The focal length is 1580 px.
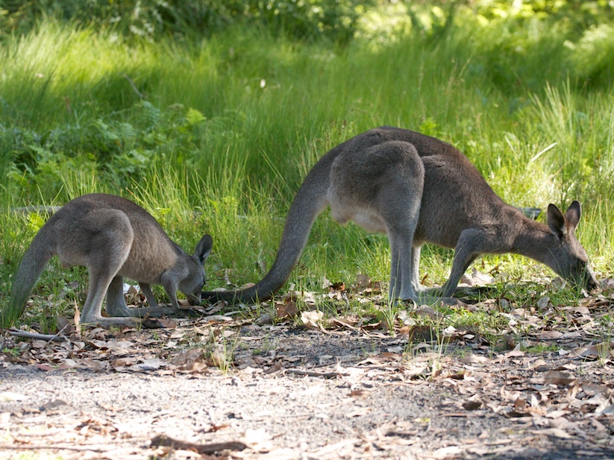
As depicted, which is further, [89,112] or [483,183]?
[89,112]

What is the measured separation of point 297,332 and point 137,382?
93.5 inches

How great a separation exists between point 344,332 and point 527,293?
2301mm

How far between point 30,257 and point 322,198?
8.06 feet

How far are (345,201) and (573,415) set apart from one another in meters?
4.96

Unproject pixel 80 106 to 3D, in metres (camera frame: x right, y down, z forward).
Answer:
(-2.86, -1.55, 19.96)

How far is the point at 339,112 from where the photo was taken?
1786 cm

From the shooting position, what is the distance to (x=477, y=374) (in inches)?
319

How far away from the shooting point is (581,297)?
11.8 meters

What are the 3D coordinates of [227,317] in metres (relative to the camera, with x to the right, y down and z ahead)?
(-0.56, 0.62, 11.14)

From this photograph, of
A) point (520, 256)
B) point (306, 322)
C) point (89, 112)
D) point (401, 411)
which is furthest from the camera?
point (89, 112)

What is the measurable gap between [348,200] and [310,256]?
182 cm

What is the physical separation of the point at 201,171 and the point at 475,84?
24.0 feet

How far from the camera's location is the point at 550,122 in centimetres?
1833

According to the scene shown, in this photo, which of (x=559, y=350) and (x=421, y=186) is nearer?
(x=559, y=350)

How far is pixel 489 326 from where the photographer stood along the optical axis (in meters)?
10.2

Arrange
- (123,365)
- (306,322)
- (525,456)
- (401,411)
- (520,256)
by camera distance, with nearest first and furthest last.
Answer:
(525,456), (401,411), (123,365), (306,322), (520,256)

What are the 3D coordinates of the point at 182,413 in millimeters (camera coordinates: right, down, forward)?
(-561, 826, 7125)

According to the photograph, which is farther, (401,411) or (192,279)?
(192,279)

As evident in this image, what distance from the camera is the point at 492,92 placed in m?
23.6

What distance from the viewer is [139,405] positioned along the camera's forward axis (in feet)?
24.0

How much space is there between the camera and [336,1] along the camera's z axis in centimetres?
2774

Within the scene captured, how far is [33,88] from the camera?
19.6 metres
